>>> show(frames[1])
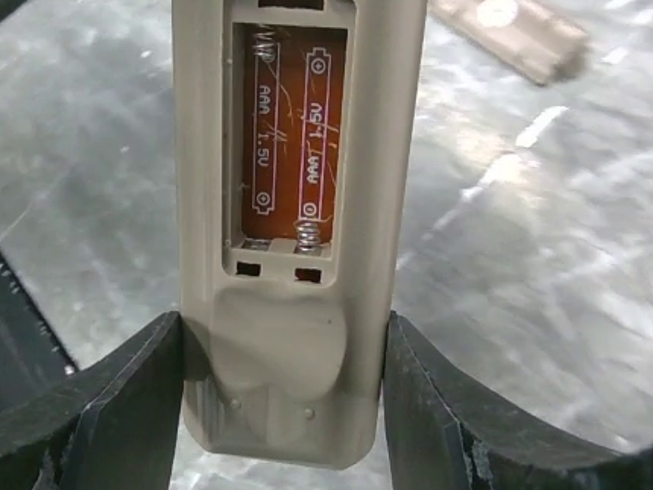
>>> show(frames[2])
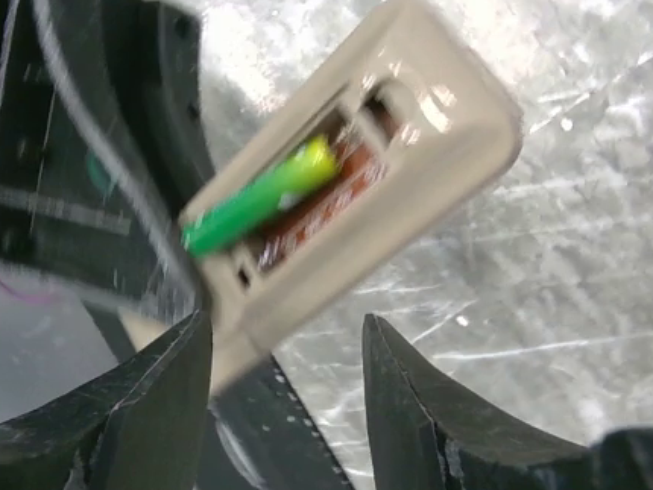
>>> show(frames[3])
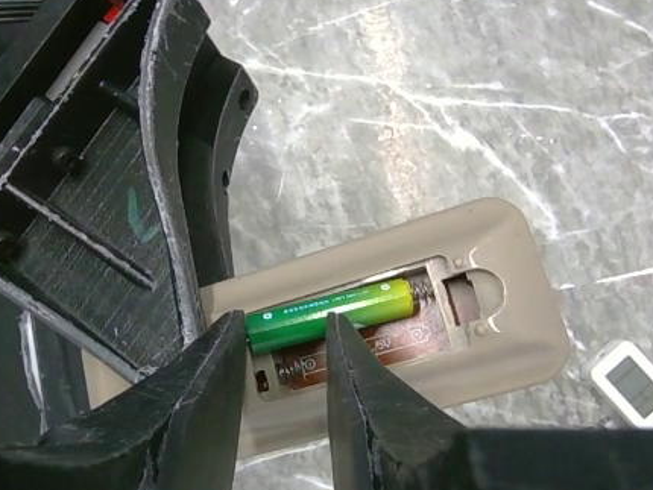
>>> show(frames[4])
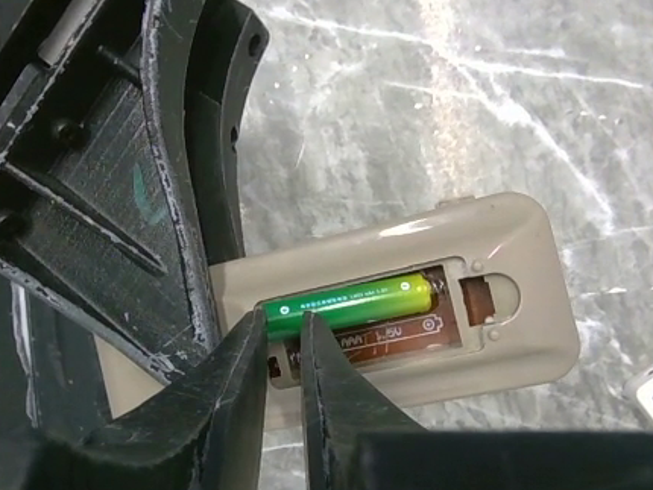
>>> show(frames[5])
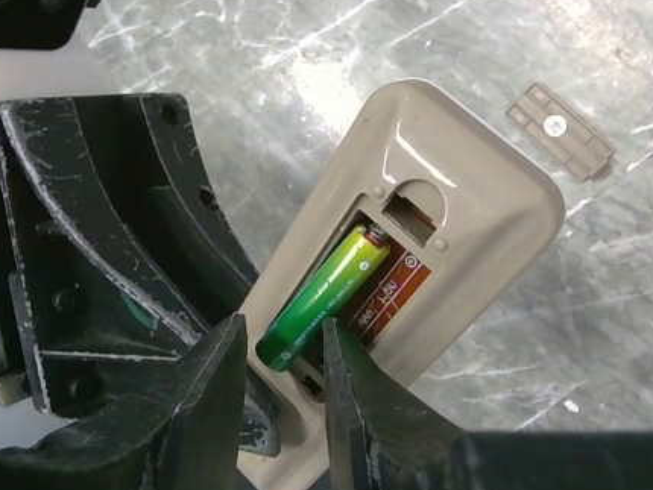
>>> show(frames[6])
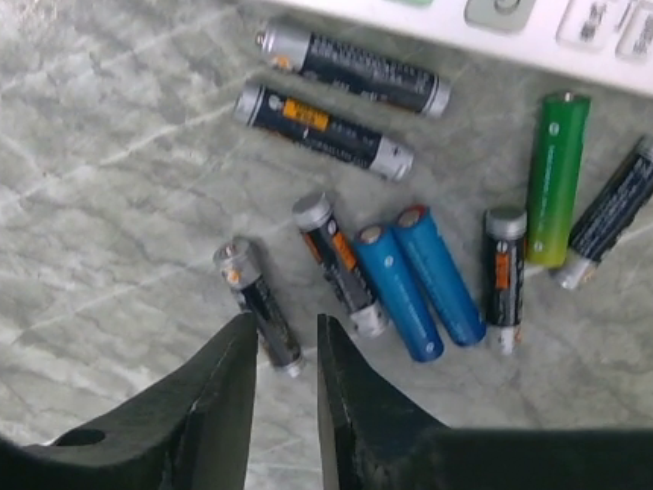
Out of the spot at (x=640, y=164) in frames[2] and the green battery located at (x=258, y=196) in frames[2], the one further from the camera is the spot at (x=640, y=164) in frames[2].
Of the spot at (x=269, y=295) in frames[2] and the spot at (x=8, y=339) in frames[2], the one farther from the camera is the spot at (x=8, y=339) in frames[2].
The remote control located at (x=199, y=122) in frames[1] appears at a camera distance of 114 mm.
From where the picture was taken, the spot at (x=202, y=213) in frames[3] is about 193 mm away.
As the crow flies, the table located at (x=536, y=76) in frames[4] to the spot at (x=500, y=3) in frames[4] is 50 mm.
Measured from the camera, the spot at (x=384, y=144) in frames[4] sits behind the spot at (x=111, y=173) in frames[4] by 214 mm.
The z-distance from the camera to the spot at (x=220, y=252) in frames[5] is 193 mm.
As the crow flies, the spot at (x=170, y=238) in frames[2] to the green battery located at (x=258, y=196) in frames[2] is 31 mm.
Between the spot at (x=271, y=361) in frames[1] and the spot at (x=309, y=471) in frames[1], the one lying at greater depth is the spot at (x=309, y=471) in frames[1].
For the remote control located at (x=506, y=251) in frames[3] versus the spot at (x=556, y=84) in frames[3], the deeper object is the spot at (x=556, y=84) in frames[3].
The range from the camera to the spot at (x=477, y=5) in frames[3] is 429 mm.
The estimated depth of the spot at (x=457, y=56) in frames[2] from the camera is 131 mm.
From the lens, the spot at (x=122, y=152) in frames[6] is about 141 mm away.
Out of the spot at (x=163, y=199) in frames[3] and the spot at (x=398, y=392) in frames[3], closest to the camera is the spot at (x=398, y=392) in frames[3].
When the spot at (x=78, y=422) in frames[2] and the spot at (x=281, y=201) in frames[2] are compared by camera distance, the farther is the spot at (x=281, y=201) in frames[2].
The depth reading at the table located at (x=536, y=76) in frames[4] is 368 mm.
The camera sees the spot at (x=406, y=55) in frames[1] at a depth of 110 mm.
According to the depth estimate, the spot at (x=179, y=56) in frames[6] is 131 mm from the camera.
